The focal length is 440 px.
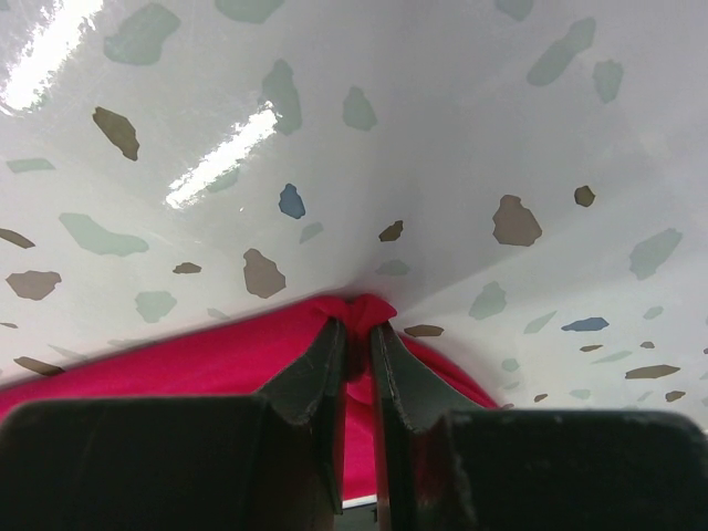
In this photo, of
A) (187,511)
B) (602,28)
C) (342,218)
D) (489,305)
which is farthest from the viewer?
(489,305)

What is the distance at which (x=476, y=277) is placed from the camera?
0.437ft

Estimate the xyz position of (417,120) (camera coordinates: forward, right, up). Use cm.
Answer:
(9.3, 1.2, 3.2)

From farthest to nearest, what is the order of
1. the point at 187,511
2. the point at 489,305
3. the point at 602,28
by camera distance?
the point at 489,305
the point at 602,28
the point at 187,511

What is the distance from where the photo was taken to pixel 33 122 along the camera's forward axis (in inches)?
3.62

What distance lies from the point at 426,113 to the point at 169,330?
0.117 m

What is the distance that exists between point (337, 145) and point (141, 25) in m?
0.043

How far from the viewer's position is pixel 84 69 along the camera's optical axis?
0.083m

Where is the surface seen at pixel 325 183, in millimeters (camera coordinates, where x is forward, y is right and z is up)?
(105, -9, 22)

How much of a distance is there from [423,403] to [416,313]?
0.073 meters

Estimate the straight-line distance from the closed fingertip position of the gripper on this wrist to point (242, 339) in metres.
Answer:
0.041

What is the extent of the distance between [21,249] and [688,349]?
232mm

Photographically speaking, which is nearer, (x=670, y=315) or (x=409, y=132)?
(x=409, y=132)

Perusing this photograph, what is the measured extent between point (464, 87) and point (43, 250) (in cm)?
12.1

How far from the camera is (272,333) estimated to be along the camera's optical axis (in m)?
0.149

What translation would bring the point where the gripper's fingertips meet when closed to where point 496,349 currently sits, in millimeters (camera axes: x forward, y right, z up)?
(17, 52, -11)

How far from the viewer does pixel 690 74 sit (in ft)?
0.280

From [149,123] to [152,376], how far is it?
11.0 centimetres

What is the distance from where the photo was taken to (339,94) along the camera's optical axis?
88 millimetres

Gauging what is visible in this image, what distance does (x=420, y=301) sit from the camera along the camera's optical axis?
0.468ft

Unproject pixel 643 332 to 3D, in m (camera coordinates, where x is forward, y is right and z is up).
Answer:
(0.159, 0.103, -0.022)

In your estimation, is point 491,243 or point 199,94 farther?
point 491,243

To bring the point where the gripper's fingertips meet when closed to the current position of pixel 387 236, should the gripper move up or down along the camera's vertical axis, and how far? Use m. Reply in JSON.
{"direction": "up", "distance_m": 0.028}

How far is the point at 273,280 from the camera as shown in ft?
0.439

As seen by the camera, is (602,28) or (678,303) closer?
(602,28)

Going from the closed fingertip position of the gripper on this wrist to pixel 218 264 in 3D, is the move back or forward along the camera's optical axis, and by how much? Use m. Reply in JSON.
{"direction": "back", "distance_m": 0.021}

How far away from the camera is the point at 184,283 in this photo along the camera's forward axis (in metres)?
0.135
